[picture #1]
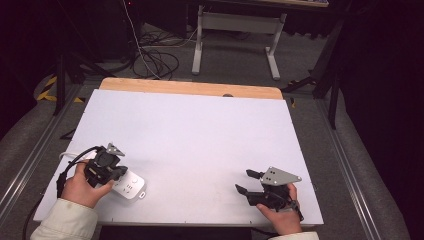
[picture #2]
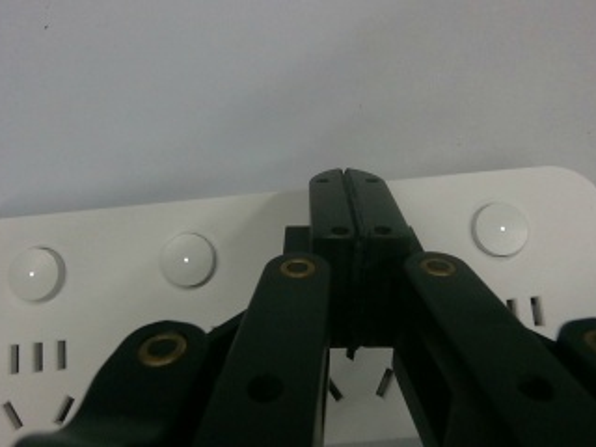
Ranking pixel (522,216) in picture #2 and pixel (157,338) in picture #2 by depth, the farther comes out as pixel (522,216) in picture #2.
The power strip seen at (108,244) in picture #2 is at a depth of 11.5cm.
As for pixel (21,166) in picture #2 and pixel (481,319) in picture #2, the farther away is pixel (21,166) in picture #2.
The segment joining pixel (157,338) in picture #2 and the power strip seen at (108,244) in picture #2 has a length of 6.1cm.
